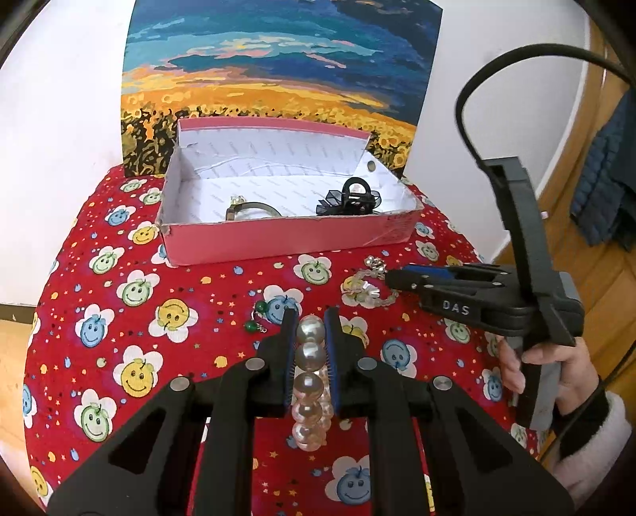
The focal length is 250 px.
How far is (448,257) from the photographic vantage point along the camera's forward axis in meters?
0.332

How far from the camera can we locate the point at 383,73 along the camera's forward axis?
34.0cm

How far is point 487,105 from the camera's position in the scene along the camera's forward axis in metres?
0.461

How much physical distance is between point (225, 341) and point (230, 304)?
0.122ft

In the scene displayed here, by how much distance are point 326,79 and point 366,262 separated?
0.305m

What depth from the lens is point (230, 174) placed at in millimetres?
357

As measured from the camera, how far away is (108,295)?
0.569 feet

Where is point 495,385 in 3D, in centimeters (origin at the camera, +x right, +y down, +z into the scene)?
(20.4, 14.4, 18.3)

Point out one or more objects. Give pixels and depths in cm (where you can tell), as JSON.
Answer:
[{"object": "pearl bracelet", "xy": [309, 381]}, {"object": "metal bangle", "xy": [251, 208]}, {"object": "pink box", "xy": [286, 238], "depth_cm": 24.4}, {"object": "sunflower painting", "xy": [278, 79], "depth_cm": 31.1}]

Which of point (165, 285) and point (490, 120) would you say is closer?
point (165, 285)

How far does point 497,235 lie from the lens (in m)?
0.981

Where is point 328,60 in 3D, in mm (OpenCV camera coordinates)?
(30, -316, 307)

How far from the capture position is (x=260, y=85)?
0.309m

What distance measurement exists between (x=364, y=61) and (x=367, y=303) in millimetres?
393

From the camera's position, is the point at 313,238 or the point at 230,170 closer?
the point at 313,238

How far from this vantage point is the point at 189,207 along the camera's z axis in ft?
0.942

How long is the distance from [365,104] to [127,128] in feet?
1.351

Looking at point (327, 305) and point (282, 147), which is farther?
point (282, 147)
